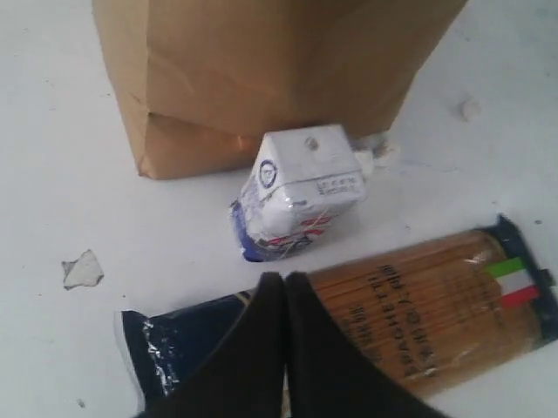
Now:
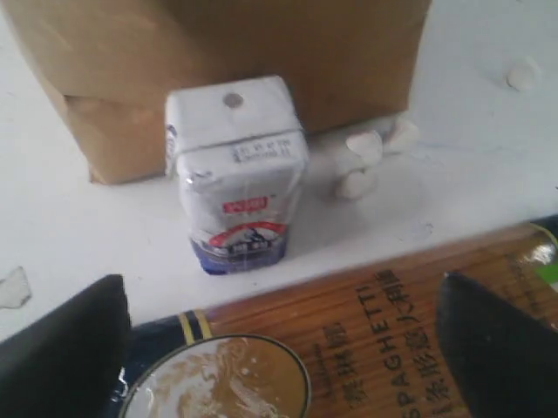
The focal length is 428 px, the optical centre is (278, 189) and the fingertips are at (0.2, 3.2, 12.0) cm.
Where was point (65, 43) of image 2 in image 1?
[190, 88]
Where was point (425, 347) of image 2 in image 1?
[417, 322]
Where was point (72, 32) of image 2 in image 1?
[201, 83]
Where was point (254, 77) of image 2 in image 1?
[321, 124]
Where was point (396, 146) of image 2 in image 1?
[384, 162]
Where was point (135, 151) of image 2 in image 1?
[195, 159]
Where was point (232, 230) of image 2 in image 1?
[292, 234]
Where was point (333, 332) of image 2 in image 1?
[355, 311]
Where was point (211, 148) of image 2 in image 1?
[303, 182]
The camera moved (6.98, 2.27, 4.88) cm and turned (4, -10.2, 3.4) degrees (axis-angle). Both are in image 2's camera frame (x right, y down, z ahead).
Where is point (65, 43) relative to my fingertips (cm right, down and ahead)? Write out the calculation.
Match in image 1: (190, 88)
Lens distortion: small
With the camera's turn undone = (190, 88) rotated by (-4, 10.2, -3.4) degrees = (263, 124)
Parallax in x = 263 - 65 = 198 px
Pixels from centre = 263 - 278 = -15 px
Depth = (focal length * move right - pixels from centre * move ahead) / parallax = (428 * 6.98 - (-15) * 4.88) / 198 = (2987.44 - (-73.2)) / 198 = 3060.64 / 198 = 15.5 cm
Right of the camera = (x - centre x) * depth / focal length = (65 - 278) * 15.5 / 428 = -7.7 cm
Down from the camera = (y - centre y) * depth / focal length = (43 - 189) * 15.5 / 428 = -5.3 cm
From the fingertips = (right, down, depth) - fingertips = (-7.7, -5.3, 15.5) - (0.2, 3.2, 12.0) = (-7.9, -8.5, 3.5) cm
Between the fingers? no
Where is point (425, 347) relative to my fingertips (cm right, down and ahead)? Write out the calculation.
Match in image 1: (417, 322)
Lens distortion: small
With the camera's turn undone = (417, 322) rotated by (-4, 10.2, -3.4) degrees = (522, 356)
Parallax in x = 522 - 425 = 97 px
Pixels from centre = 522 - 278 = 244 px
Depth = (focal length * move right - pixels from centre * move ahead) / parallax = (428 * 6.98 - 244 * 4.88) / 97 = (2987.44 - 1190.72) / 97 = 1796.72 / 97 = 18.5 cm
Right of the camera = (x - centre x) * depth / focal length = (425 - 278) * 18.5 / 428 = 6.4 cm
Down from the camera = (y - centre y) * depth / focal length = (347 - 189) * 18.5 / 428 = 6.8 cm
From the fingertips = (right, down, depth) - fingertips = (6.4, 6.8, 18.5) - (0.2, 3.2, 12.0) = (6.2, 3.6, 6.5) cm
Between the fingers? no
